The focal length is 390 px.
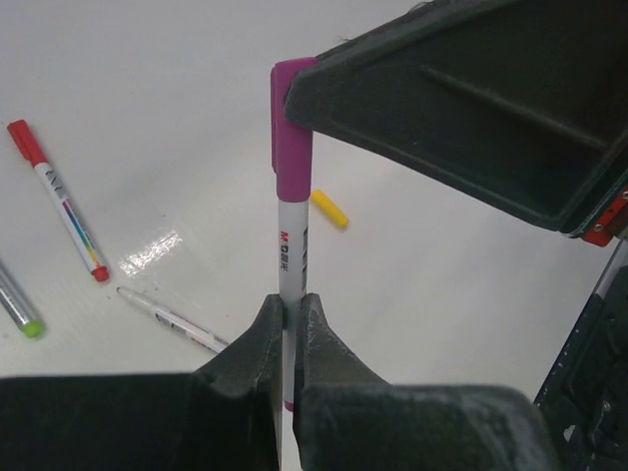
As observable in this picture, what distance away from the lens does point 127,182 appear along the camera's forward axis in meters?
0.306

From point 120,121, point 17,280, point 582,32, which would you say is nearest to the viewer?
point 582,32

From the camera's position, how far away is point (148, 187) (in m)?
0.309

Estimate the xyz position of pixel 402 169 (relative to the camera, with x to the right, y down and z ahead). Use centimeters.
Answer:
(9.2, -6.9, 40.2)

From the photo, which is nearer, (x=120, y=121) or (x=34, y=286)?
(x=34, y=286)

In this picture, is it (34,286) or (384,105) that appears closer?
(384,105)

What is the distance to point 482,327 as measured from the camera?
0.358 metres

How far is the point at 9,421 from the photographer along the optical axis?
0.032 m

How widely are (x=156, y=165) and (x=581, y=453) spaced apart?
440 mm

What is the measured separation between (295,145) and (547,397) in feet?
1.193

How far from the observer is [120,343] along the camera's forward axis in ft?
0.854

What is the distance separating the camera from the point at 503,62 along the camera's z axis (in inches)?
3.68

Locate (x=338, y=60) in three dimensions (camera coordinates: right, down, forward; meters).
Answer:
(0.006, -0.045, 0.099)

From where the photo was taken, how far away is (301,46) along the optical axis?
42.7 centimetres

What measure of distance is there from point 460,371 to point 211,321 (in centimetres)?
21.5

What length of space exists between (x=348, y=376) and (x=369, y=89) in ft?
0.277

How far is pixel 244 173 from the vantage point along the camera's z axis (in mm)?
343

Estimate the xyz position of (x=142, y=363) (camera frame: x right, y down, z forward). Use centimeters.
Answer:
(-11.5, 8.6, 25.9)

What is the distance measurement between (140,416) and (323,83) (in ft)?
0.295

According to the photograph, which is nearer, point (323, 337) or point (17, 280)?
point (323, 337)

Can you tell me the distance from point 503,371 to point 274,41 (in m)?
0.401

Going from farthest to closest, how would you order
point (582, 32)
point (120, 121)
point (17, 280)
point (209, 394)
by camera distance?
point (120, 121) > point (17, 280) > point (582, 32) > point (209, 394)

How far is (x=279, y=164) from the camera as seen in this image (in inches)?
4.70
